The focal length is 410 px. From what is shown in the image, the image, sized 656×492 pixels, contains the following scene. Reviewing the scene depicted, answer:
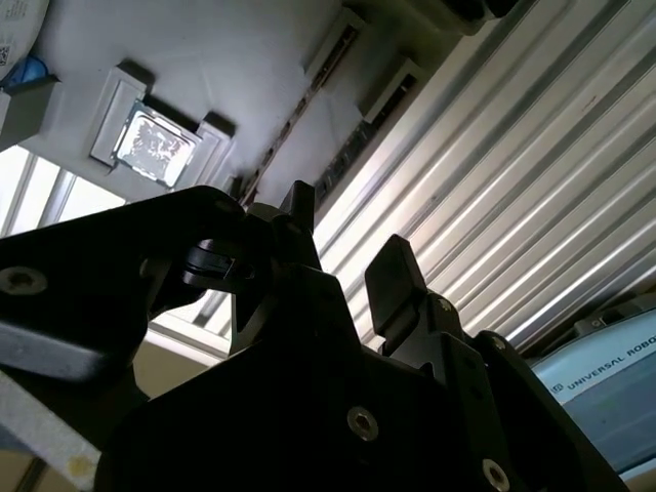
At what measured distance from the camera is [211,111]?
0.712 feet

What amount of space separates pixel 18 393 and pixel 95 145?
0.19 metres

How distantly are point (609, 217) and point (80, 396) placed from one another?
319mm

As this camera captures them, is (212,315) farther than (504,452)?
Yes

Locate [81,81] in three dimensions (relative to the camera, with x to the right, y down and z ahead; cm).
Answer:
(-12.5, -8.4, 20.5)

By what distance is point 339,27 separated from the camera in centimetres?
18.2

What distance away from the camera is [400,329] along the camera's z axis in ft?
0.40

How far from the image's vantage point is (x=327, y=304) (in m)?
0.09

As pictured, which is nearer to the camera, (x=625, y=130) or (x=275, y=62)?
(x=275, y=62)

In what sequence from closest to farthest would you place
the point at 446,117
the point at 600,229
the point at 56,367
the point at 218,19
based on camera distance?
the point at 56,367
the point at 218,19
the point at 446,117
the point at 600,229

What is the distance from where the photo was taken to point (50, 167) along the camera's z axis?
235 millimetres

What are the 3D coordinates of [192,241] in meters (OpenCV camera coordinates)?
(-0.031, -0.001, 0.092)

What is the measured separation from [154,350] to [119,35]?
226mm

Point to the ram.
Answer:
(295, 115)

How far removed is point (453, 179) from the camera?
0.836ft

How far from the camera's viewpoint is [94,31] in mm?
193

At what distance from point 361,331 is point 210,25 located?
0.23 meters

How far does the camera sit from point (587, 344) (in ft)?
0.96
